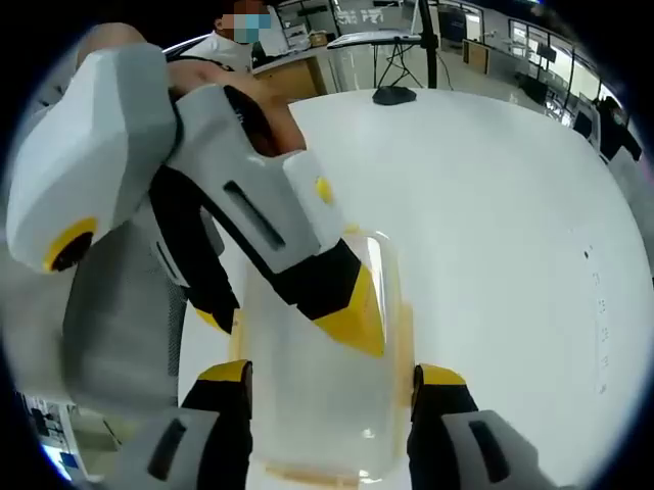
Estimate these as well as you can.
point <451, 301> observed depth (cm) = 17.8
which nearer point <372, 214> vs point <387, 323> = point <387, 323>
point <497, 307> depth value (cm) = 16.1
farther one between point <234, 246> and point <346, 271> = point <234, 246>
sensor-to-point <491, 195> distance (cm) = 21.4
